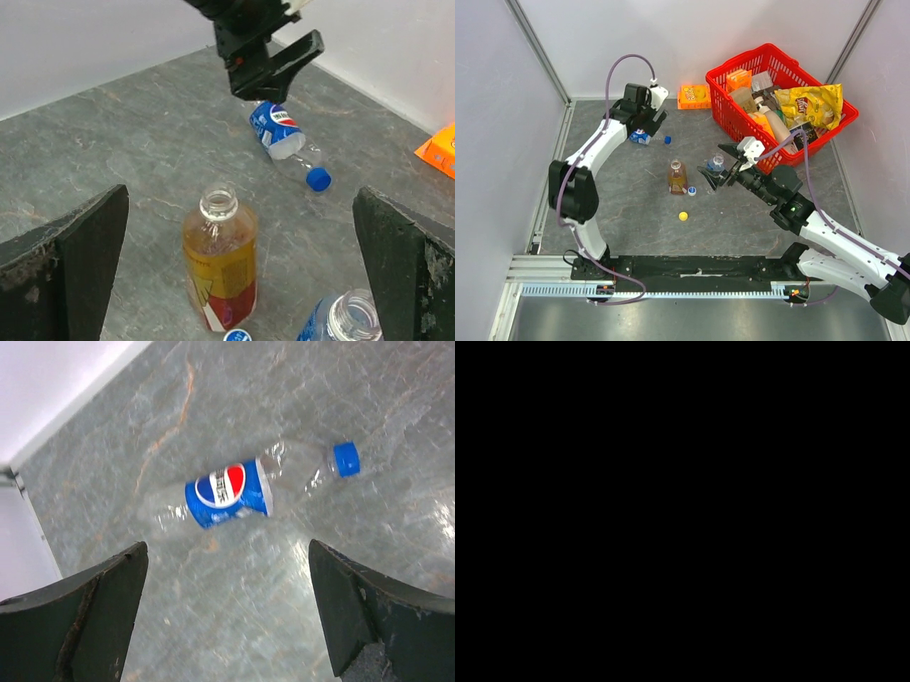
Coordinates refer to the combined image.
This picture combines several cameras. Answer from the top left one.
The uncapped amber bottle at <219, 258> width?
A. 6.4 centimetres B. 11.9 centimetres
A
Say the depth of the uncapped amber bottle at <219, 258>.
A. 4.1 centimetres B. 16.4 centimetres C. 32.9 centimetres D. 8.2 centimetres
C
